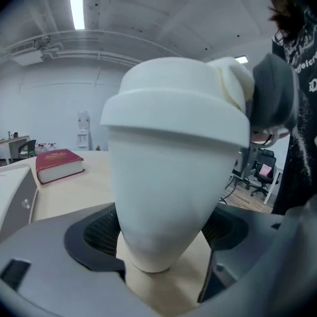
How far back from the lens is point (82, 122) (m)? 1.95 meters
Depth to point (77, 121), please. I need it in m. 1.95 meters
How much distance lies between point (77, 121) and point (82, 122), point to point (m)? 0.23 meters
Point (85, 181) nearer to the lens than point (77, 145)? yes
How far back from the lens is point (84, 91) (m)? 1.83 meters
